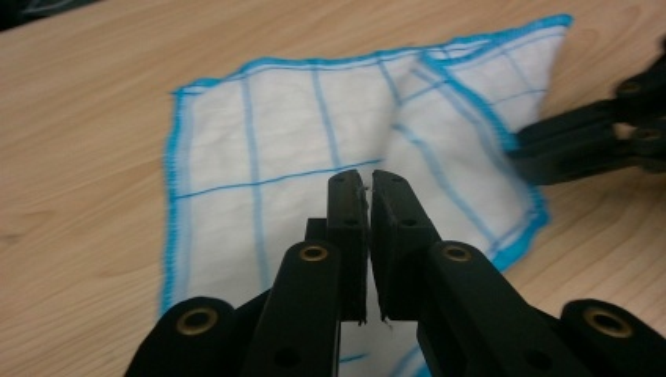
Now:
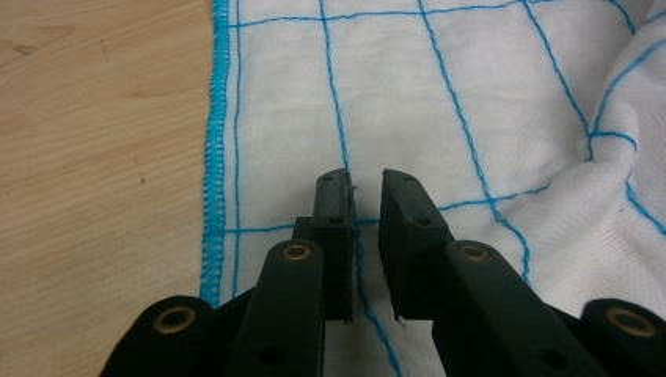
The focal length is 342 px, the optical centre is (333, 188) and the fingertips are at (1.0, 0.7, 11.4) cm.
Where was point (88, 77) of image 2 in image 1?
[64, 261]
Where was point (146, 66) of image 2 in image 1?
[112, 245]
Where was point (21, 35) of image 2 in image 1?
[10, 224]
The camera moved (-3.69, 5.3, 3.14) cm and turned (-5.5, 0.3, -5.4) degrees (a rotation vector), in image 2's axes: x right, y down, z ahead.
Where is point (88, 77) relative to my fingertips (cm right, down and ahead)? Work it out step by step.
Match in image 1: (64, 261)
Lens distortion: small
With the camera's turn undone = (64, 261) rotated by (5.5, -0.3, 5.4) degrees = (60, 202)
Parallax in y = 202 - 77 = 125 px
Pixels from centre = 202 - 188 = 14 px
Depth = (focal length * move down - pixels from centre * move ahead) / parallax = (342 * 5.3 - 14 * 3.14) / 125 = (1812.6 - 43.96) / 125 = 1768.64 / 125 = 14.1 cm
Right of the camera ~ -10.2 cm
Down from the camera ~ -4.7 cm
Offset = (right, down, depth) - fingertips = (-10.2, -4.7, 14.1) - (1.0, 0.7, 11.4) = (-11.2, -5.4, 2.7) cm
Between the fingers? no
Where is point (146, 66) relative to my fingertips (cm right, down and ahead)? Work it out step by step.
Match in image 1: (112, 245)
Lens distortion: small
With the camera's turn undone = (112, 245) rotated by (5.5, -0.3, 5.4) degrees = (108, 191)
Parallax in y = 191 - 66 = 125 px
Pixels from centre = 191 - 188 = 3 px
Depth = (focal length * move down - pixels from centre * move ahead) / parallax = (342 * 5.3 - 3 * 3.14) / 125 = (1812.6 - 9.42) / 125 = 1803.18 / 125 = 14.4 cm
Right of the camera = (x - centre x) * depth / focal length = (146 - 333) * 14.4 / 342 = -7.9 cm
Down from the camera = (y - centre y) * depth / focal length = (66 - 188) * 14.4 / 342 = -5.1 cm
Offset = (right, down, depth) - fingertips = (-7.9, -5.1, 14.4) - (1.0, 0.7, 11.4) = (-8.9, -5.8, 3.0) cm
Between the fingers? no
